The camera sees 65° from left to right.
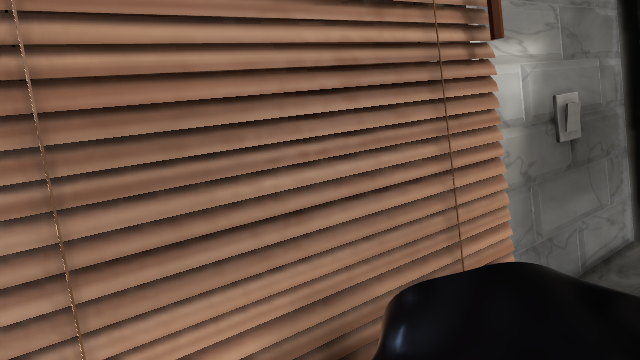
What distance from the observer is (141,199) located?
37.1 centimetres

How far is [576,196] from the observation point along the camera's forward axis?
0.928 meters

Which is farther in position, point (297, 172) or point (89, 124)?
point (297, 172)

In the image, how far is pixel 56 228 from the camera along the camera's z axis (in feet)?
1.088

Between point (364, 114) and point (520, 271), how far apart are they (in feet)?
0.794

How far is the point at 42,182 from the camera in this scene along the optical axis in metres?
0.332

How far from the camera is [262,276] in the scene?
43.6 cm

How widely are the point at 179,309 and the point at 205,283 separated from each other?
0.027 metres

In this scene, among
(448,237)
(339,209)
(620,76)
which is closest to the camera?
(339,209)

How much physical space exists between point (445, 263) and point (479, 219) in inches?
3.49

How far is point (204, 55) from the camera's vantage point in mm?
399

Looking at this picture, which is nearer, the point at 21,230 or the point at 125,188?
the point at 21,230

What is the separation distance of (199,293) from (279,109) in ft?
0.557

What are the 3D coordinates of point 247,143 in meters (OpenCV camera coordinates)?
(-0.061, -0.031, 0.421)

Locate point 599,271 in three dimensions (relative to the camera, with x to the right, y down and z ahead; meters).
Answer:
(0.530, 0.174, 0.949)

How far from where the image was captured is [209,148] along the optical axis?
0.399 m

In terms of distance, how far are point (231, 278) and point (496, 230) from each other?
39.3cm

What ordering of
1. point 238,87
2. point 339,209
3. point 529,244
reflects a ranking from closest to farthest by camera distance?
1. point 238,87
2. point 339,209
3. point 529,244

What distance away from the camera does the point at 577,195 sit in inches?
36.62

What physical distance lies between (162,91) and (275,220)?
0.482ft

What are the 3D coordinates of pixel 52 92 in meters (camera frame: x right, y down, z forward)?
(-0.177, -0.058, 0.331)

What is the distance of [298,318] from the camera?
17.94 inches

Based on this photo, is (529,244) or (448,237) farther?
(529,244)
